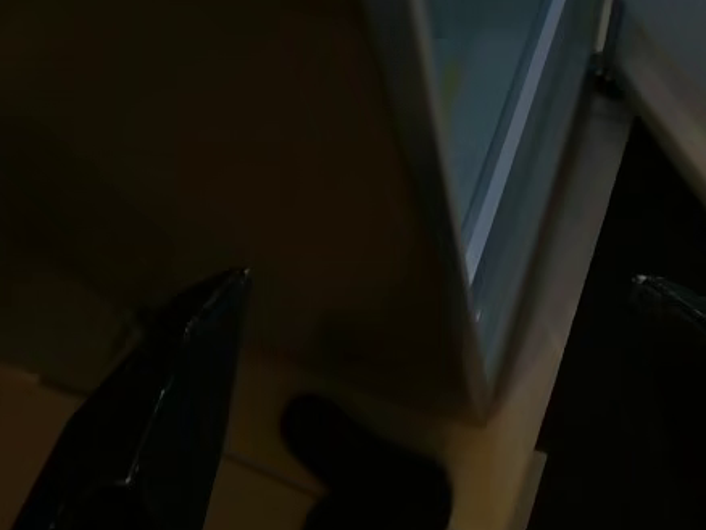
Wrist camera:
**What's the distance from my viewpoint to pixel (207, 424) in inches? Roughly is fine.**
Approx. 4 inches.

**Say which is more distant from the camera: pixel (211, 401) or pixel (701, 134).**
Pixel (701, 134).

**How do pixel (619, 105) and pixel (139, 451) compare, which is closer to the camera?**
Pixel (139, 451).

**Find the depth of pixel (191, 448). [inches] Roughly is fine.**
Approx. 3 inches.

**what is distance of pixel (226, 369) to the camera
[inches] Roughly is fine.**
Approx. 4 inches.

